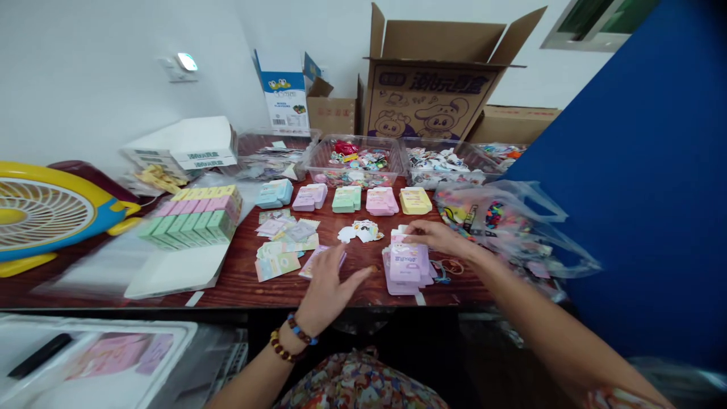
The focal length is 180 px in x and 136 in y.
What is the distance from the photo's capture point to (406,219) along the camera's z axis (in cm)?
57.3

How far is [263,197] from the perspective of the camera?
559 mm

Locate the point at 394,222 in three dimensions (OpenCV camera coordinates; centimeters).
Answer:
(11.4, 7.7, 55.6)

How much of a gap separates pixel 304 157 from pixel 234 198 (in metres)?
0.296

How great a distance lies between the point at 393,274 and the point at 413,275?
43 mm

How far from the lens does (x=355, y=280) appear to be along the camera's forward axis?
0.271 m

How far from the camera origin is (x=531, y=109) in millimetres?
887

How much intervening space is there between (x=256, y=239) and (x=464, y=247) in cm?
48.8

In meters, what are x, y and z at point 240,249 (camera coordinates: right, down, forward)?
(-0.301, 0.155, 0.453)

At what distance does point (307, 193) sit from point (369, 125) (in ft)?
2.202

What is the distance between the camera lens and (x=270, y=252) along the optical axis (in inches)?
17.28

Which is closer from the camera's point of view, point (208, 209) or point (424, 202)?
point (208, 209)

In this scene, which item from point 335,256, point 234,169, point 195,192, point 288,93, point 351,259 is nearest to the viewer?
point 335,256

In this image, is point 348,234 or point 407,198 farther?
point 407,198

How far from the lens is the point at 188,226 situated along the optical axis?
0.391 m

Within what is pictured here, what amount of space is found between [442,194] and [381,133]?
2.021ft

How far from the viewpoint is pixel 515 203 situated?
1.393 feet

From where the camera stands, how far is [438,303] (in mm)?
368

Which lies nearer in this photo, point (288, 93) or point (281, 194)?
point (281, 194)

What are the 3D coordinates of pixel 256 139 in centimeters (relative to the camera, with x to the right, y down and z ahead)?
(-50.0, -42.4, 87.0)

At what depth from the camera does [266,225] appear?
0.515 metres

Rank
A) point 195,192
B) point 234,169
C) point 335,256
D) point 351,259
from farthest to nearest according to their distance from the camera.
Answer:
point 234,169, point 195,192, point 351,259, point 335,256

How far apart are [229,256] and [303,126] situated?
96.7 centimetres
